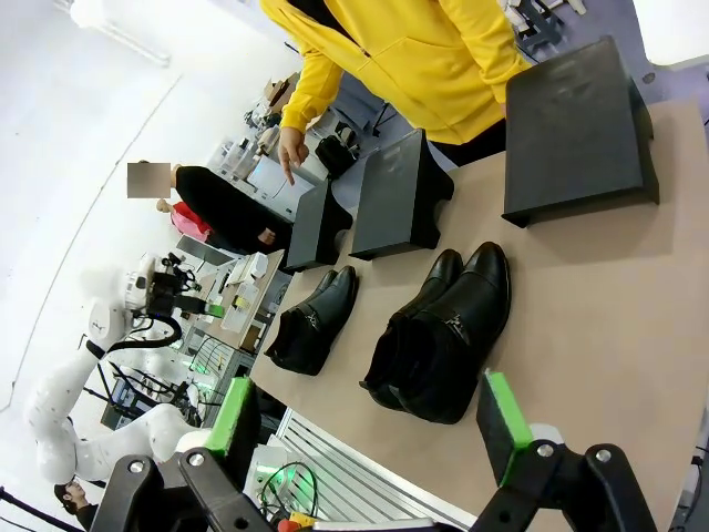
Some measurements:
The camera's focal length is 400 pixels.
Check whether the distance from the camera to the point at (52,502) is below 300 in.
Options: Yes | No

Yes

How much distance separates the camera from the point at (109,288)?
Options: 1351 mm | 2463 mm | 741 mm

741 mm

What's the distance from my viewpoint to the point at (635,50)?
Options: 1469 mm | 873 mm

1469 mm

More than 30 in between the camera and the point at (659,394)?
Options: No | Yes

No

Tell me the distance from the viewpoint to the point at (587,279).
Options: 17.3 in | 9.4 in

17.3 in

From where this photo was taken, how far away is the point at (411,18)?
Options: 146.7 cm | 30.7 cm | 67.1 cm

67.1 cm

